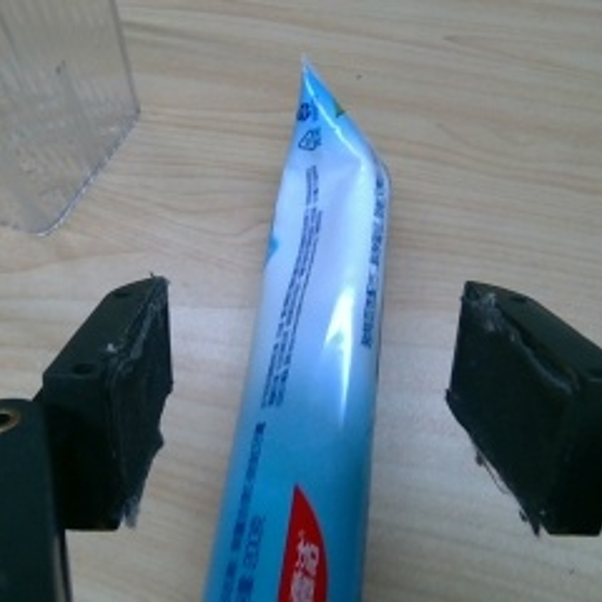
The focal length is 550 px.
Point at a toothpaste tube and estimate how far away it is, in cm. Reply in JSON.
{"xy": [289, 545], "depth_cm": 11.8}
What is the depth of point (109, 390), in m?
0.072
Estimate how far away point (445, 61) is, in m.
0.255
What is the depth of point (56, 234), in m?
0.214
